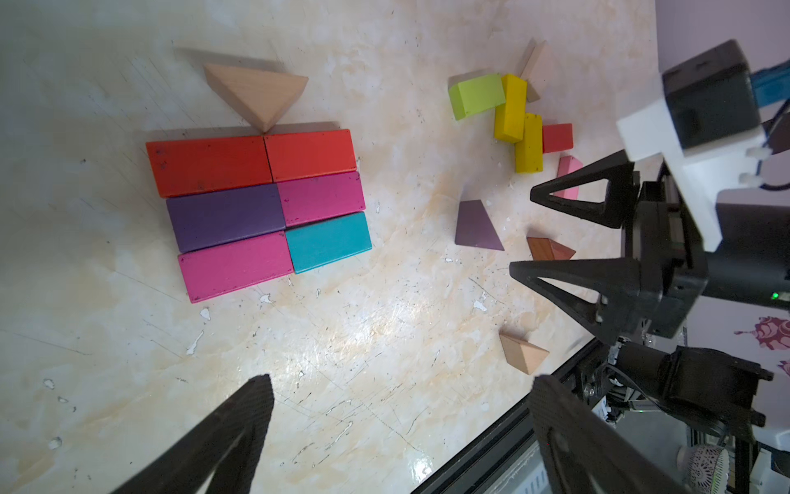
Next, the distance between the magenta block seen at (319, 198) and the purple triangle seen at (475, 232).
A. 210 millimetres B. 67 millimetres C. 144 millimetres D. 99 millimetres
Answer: C. 144 millimetres
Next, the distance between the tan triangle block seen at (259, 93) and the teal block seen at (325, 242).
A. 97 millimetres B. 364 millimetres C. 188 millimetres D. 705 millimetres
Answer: A. 97 millimetres
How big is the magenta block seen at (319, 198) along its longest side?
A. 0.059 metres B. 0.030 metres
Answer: A. 0.059 metres
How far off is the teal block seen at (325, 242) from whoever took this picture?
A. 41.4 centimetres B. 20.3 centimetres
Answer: B. 20.3 centimetres
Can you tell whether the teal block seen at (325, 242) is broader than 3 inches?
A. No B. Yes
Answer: A. No
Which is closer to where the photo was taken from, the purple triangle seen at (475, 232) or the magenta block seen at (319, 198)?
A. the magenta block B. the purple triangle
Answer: A. the magenta block
